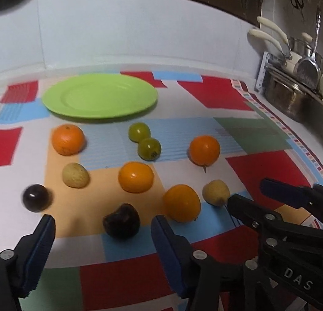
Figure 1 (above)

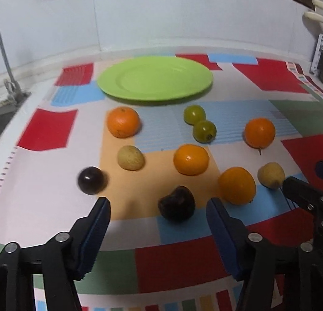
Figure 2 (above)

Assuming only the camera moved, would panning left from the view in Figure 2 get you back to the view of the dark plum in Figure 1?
No.
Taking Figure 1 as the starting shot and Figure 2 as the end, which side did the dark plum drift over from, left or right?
Left.
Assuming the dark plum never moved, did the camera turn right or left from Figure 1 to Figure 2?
Left.
